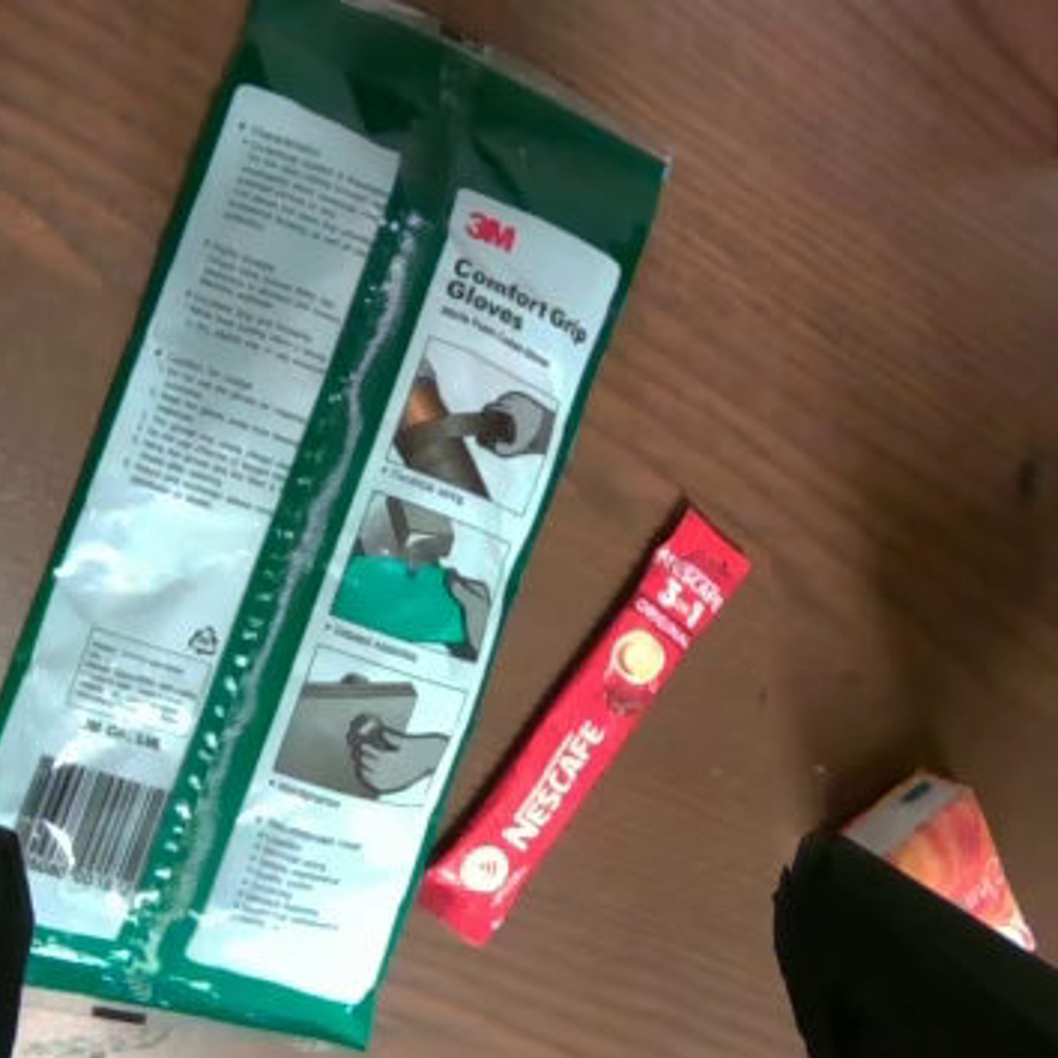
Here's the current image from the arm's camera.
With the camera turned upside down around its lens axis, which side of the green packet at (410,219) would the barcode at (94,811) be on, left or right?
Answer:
right
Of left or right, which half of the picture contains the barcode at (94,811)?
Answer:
left
